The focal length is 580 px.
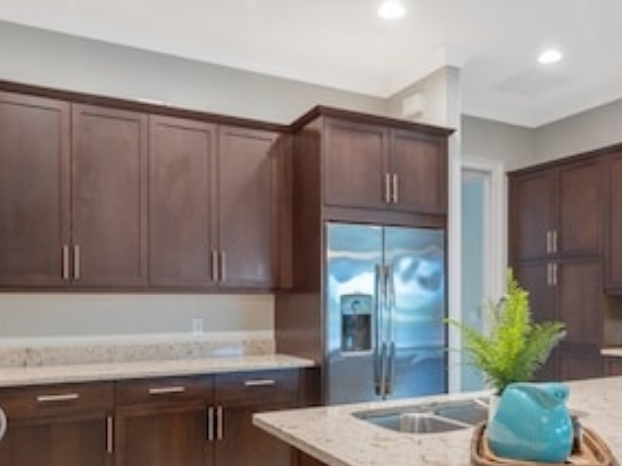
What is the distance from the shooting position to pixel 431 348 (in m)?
3.94

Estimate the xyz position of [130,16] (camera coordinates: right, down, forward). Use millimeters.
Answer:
(-1130, -1329, 4006)

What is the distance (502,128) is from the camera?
562 centimetres

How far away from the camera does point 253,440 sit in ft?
11.5

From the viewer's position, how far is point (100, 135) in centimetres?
374

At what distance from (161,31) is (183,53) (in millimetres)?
196

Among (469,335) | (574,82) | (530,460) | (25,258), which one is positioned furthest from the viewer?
(574,82)

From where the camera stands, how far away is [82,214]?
363cm

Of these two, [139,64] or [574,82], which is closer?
[139,64]

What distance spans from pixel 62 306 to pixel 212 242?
102cm

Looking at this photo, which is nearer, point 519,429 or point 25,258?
point 519,429

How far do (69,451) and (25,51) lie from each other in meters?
2.47

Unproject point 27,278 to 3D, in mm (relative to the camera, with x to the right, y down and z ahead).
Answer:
(-1630, 288, 3439)

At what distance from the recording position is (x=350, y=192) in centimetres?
391

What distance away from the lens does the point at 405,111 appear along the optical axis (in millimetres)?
4743

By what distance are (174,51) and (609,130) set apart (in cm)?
363

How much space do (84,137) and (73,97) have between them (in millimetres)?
231

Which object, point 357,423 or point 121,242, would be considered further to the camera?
point 121,242

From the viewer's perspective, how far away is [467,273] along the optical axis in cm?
558

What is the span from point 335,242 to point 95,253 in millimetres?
1479

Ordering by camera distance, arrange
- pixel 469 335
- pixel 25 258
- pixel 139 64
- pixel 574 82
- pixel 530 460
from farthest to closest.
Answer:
1. pixel 574 82
2. pixel 139 64
3. pixel 25 258
4. pixel 469 335
5. pixel 530 460

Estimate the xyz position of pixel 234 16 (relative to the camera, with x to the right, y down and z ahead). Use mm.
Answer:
(-475, -1334, 3975)

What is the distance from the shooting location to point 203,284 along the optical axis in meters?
3.86
